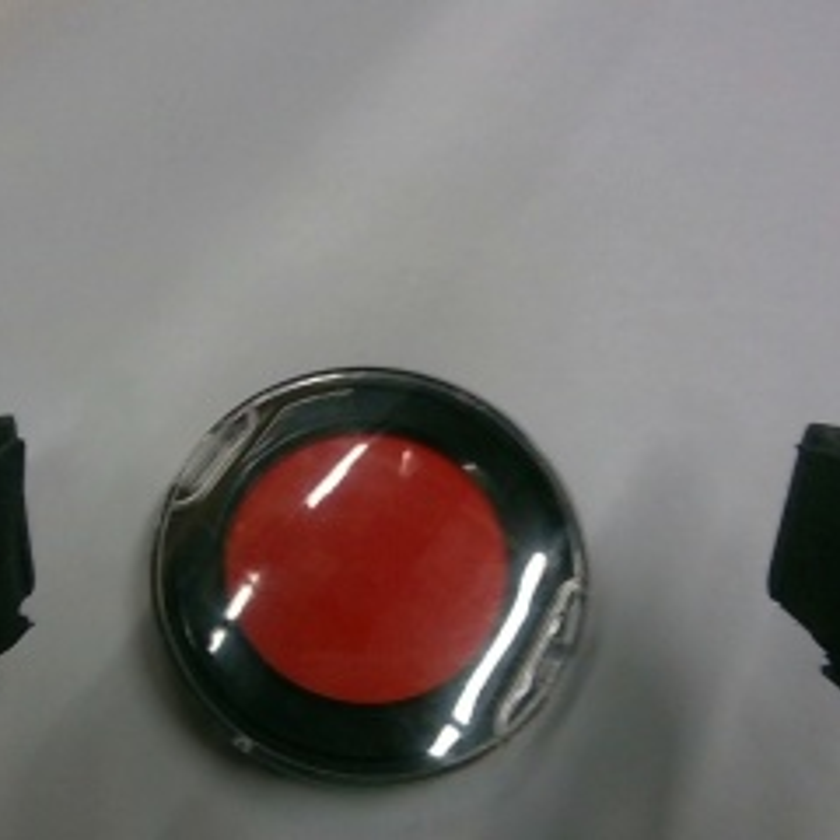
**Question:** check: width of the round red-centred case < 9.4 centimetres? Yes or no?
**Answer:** yes

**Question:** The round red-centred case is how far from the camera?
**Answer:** ~11.0 centimetres

